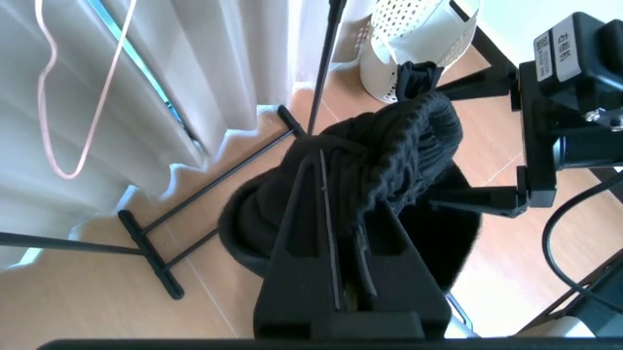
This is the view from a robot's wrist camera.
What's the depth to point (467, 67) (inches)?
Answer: Around 61.4 in.
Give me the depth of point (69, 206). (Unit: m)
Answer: 1.024 m from the camera.
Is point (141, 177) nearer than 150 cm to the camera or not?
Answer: Yes
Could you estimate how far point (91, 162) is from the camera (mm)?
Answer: I'd estimate 903 mm.
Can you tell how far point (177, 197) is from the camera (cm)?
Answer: Approximately 127.3 cm.
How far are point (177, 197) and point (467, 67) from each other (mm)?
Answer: It comes to 1479 mm.
